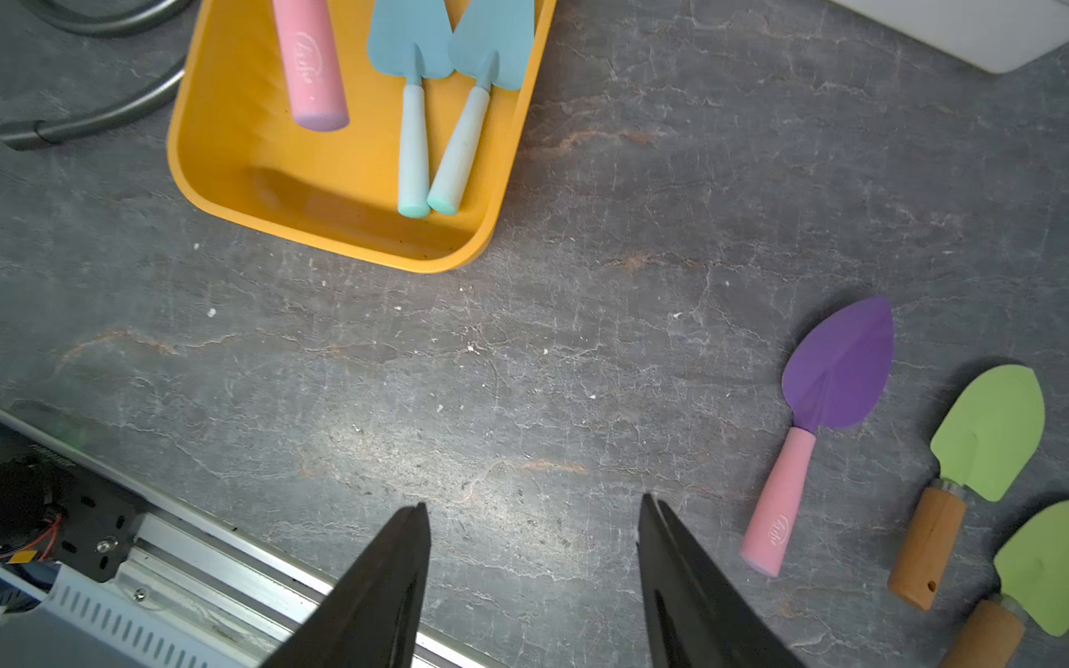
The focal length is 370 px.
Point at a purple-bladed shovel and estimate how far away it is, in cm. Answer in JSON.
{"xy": [837, 372], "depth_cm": 29.5}
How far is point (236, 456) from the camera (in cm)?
33.1
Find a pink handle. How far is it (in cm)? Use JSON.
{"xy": [766, 539], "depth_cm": 26.8}
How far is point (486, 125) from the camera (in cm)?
32.4
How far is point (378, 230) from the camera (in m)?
0.33
